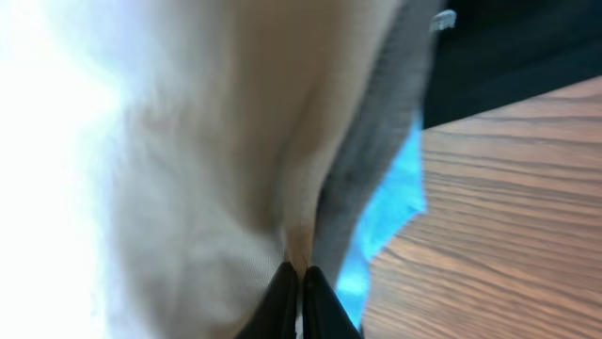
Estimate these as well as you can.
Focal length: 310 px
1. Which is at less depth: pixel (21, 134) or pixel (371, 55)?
pixel (371, 55)
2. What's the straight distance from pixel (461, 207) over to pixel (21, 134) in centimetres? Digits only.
23.5
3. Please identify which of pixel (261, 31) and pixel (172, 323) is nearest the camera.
pixel (261, 31)
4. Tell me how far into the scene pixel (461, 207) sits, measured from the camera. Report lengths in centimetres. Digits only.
15.8
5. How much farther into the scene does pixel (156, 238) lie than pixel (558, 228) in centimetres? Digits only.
2.7
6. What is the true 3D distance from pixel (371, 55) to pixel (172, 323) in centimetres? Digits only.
19.1
